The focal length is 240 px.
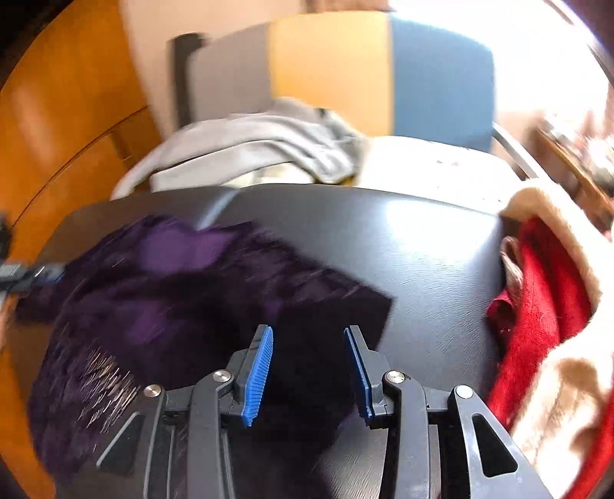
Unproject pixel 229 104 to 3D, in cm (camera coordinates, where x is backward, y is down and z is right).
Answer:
(-67.9, -58.8, -28.3)

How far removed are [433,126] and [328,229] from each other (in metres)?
0.605

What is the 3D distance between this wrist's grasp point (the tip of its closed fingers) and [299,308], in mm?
43

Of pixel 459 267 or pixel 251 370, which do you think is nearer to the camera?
pixel 251 370

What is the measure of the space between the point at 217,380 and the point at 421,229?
23.7 centimetres

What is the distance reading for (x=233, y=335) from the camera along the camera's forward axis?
16.5 centimetres

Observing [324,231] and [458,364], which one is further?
[324,231]

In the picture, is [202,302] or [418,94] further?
[418,94]

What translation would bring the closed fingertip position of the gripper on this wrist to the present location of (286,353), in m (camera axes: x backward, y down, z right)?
(-0.022, 0.023, -0.015)

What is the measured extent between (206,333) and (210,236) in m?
0.112

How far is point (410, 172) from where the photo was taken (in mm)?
435

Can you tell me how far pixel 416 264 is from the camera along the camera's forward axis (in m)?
0.209

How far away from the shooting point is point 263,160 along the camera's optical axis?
0.512 m

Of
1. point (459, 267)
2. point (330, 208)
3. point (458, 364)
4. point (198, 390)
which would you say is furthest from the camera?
point (330, 208)

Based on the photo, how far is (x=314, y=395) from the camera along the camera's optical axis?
13.8cm

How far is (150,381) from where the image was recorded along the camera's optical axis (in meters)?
0.146

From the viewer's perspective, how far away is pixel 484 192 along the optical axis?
36.4cm

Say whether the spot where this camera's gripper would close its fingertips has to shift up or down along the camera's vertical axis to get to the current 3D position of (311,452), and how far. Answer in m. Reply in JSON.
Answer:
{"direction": "down", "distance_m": 0.084}

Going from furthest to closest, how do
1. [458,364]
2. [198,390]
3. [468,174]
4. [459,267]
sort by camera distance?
[468,174] > [459,267] > [458,364] > [198,390]

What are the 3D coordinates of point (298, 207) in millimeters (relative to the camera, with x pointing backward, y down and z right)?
(-278, -70, -10)

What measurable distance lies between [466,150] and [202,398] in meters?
0.687

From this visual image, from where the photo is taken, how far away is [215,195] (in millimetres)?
317

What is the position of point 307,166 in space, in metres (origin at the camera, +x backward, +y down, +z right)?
(-0.520, -0.233, 0.002)

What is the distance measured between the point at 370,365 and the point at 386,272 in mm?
141

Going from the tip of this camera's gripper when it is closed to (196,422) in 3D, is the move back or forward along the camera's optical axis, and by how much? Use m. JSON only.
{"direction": "back", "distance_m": 0.078}

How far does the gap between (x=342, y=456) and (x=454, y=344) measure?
0.123 metres

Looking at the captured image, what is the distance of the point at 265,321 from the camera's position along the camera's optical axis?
6.58 inches
